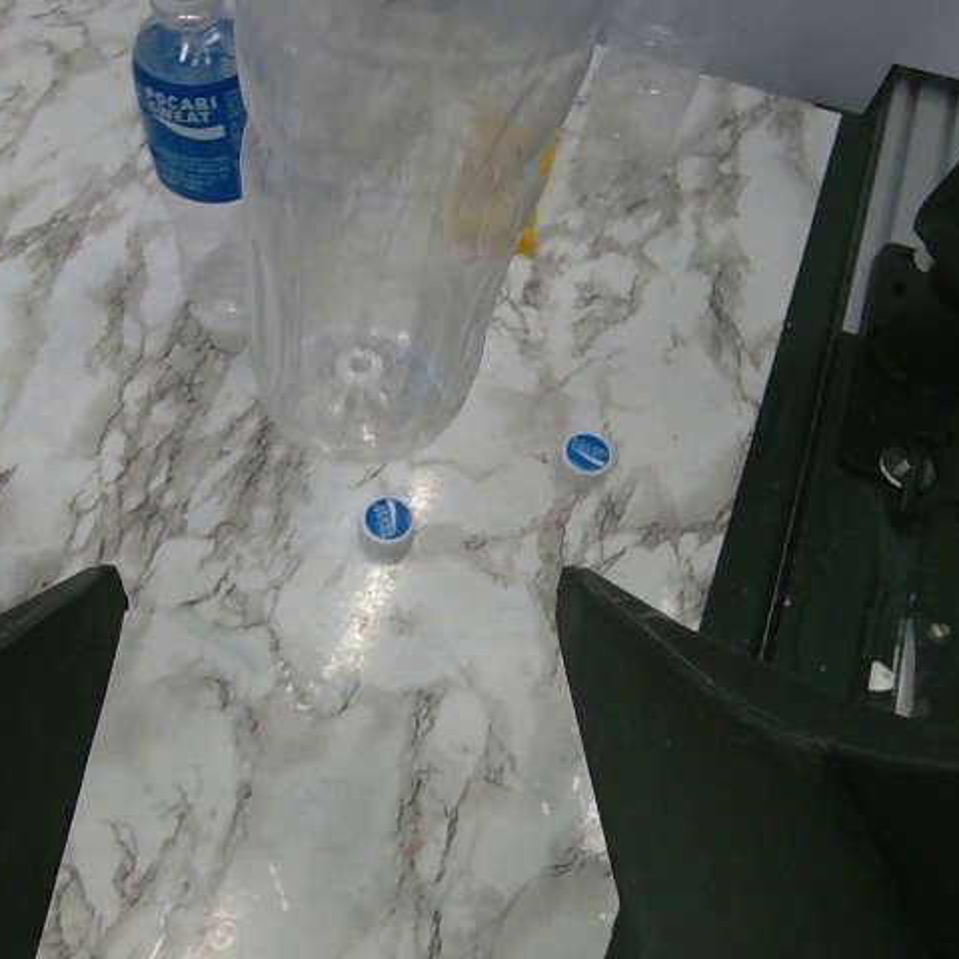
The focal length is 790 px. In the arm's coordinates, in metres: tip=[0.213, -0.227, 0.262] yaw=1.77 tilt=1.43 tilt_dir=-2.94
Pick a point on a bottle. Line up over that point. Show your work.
Bottle: pixel (184, 50)
Going straight down, the gripper lands at: (354, 813)
Offset right in the picture ≈ -0.076 m
Offset up in the picture ≈ 0.291 m
Picture right, in the arm's axes = (cos(yaw), sin(yaw)) = (cos(1.77), sin(1.77)) = (-0.198, 0.980)
Picture up, in the arm's axes = (-sin(yaw), cos(yaw)) = (-0.980, -0.198)
Move = offset right × picture right + offset up × picture up = -0.076 × (-0.198, 0.980) + 0.291 × (-0.980, -0.198) = (-0.270, -0.132) m
New position = tip + move = (0.213, -0.227) + (-0.270, -0.132) = (-0.057, -0.359) m
Length of the move = √((-0.270)² + (-0.132)²) = 0.301 m
Lined up to begin with (within 0.02 m)? 0.301 ≥ 0.02, so no
